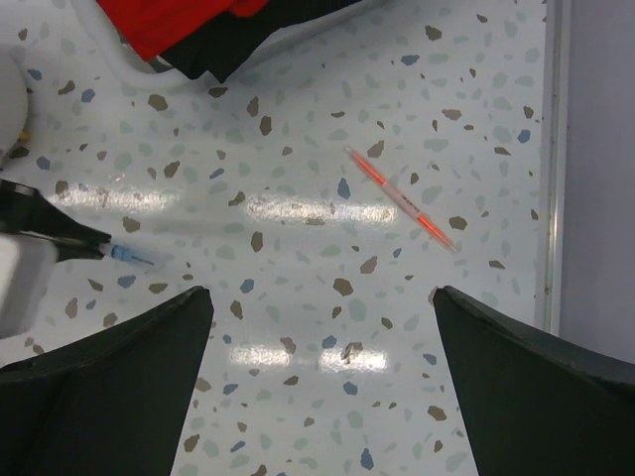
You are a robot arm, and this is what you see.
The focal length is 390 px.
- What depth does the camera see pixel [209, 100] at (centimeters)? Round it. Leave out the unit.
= 40
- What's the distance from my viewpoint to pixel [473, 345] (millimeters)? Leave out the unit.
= 111
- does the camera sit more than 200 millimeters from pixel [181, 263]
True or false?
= true
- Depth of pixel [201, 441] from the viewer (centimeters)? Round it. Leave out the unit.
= 39
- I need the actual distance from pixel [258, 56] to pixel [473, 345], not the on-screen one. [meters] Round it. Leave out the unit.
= 0.37
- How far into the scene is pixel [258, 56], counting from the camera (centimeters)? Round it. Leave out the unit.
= 39
